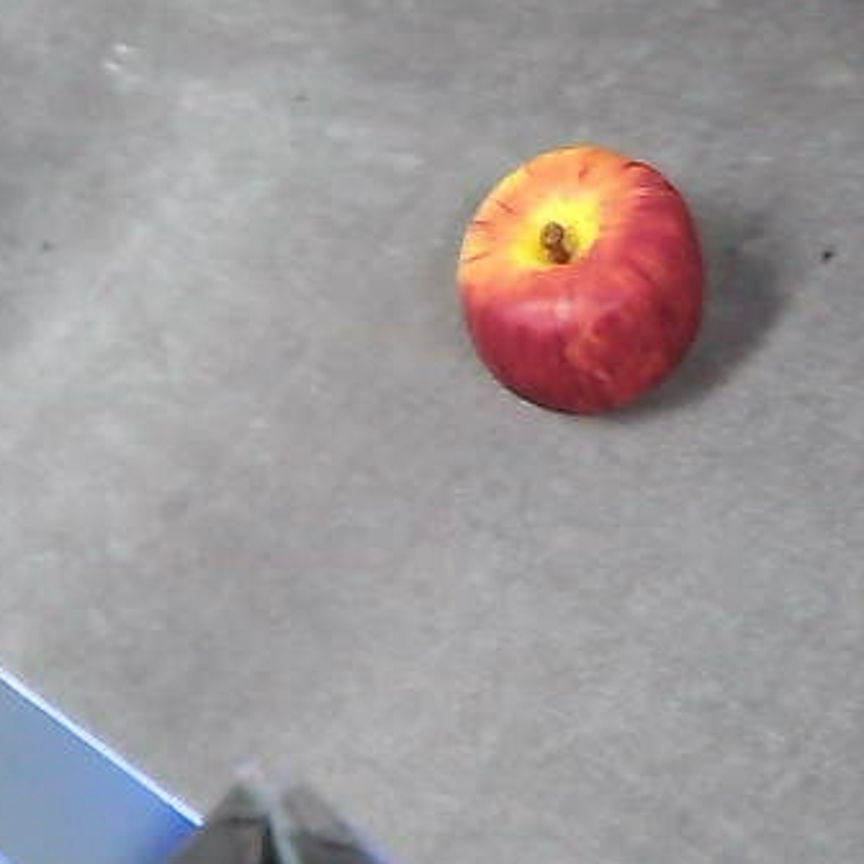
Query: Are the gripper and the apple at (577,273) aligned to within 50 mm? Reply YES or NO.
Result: NO
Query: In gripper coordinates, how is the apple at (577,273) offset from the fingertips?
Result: 86 mm right, then 36 mm up, then 218 mm forward
